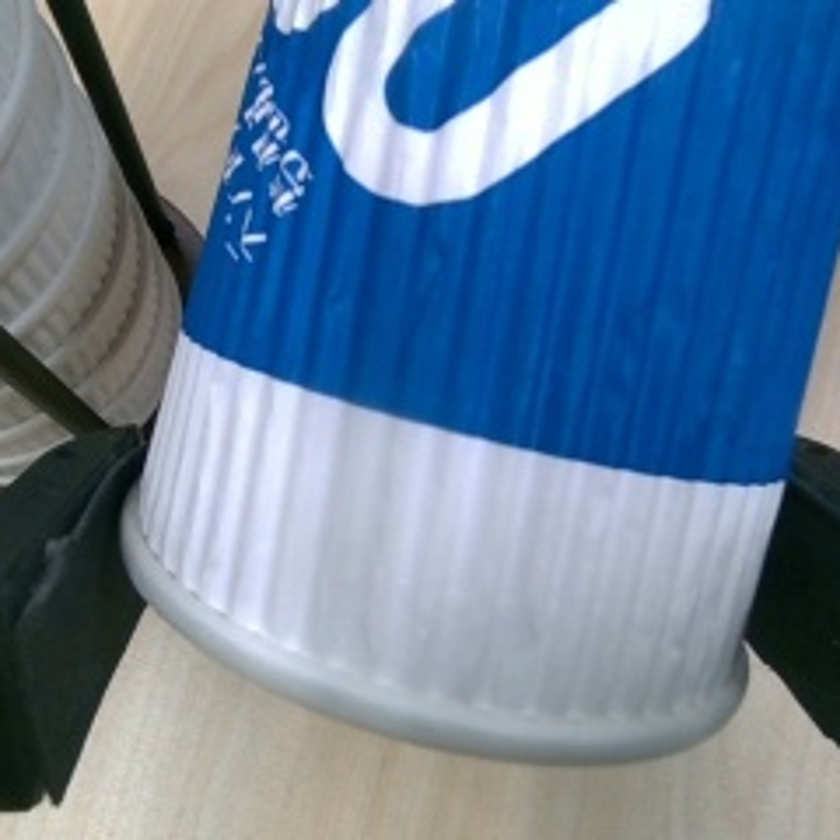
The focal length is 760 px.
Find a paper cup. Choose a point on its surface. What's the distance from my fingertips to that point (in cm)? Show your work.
Where the fingertips would meet: at (422, 470), depth ≈ 11.4 cm
Paper cup: at (453, 505), depth ≈ 5.6 cm
Ahead = object depth - fingertip depth = 5.6 - 11.4 = -5.8 cm
Right of the fingertips ≈ -0.3 cm
Down from the fingertips ≈ -0.1 cm
Total distance = sqrt(ahead^2 + right^2 + down^2) = sqrt((-5.8)^2 + (-0.3)^2 + (-0.1)^2) = 5.8 cm
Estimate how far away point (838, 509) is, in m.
0.068
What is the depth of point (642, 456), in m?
0.057
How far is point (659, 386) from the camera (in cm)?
5.7
